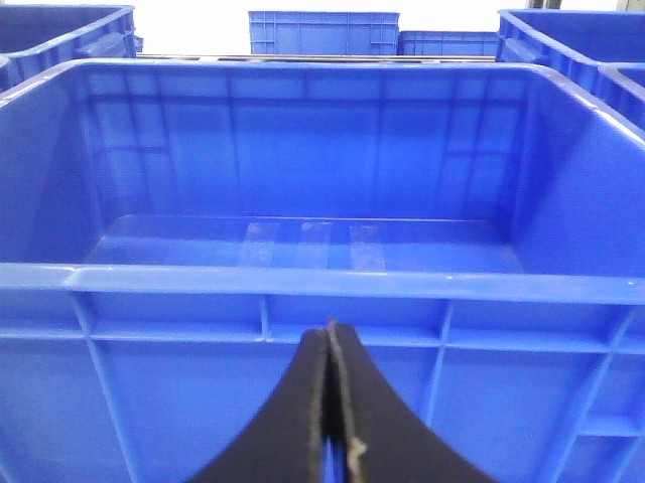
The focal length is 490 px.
Give me the depth of the box at (323, 283). (Unit: cm)
=> 17.0
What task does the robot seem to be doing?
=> Reaching toward a storage bin
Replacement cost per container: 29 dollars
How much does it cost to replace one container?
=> Replacing one container costs 29 dollars.
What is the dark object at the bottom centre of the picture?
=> It is the gripper, with its dark fingers pointing forward.
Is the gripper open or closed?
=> The gripper looks closed, with its fingers together.
